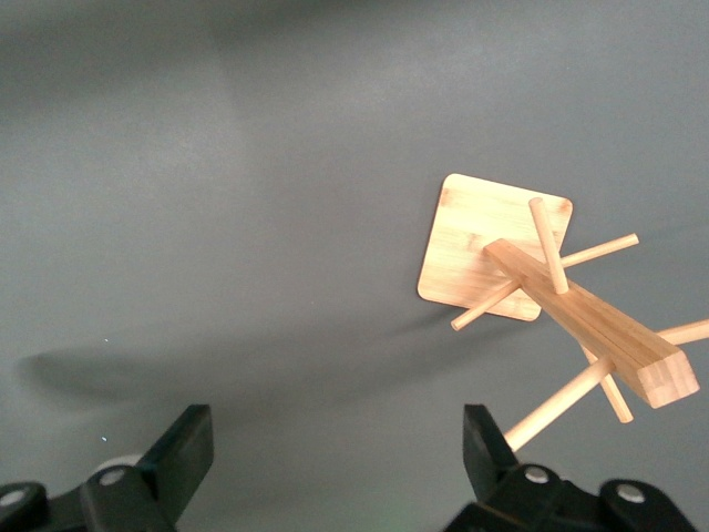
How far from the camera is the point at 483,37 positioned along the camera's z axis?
1.602ft

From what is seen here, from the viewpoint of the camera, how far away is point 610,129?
1.658 ft

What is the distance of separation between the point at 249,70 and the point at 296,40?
0.07 m

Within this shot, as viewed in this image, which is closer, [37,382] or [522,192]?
[522,192]

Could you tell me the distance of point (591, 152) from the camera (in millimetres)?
512

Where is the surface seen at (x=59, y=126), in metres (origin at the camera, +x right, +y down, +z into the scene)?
(-0.371, -0.175, 0.528)

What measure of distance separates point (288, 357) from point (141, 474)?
1.573 ft

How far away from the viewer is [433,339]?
573mm

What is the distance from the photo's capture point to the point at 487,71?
0.50m

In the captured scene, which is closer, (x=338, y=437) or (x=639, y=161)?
(x=639, y=161)

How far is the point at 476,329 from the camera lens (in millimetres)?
568

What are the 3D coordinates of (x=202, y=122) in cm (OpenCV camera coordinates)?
(-19.0, -17.7, 52.1)

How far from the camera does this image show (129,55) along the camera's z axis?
1.663ft

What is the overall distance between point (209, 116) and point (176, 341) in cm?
30.2

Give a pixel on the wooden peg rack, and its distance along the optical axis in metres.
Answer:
[555, 287], 0.327 metres

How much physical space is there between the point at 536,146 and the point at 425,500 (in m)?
0.52

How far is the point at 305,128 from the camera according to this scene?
51.8 centimetres

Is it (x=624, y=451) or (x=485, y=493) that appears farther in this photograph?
(x=624, y=451)
